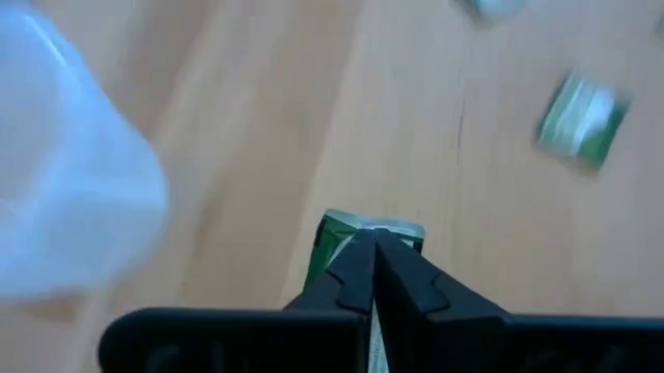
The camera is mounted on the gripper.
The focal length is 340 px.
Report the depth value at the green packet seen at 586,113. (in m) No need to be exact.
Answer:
From where the picture was taken, the green packet seen at 586,113 is about 0.21 metres away.
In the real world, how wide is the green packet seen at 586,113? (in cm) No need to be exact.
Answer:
The estimated width of the green packet seen at 586,113 is 4 centimetres.
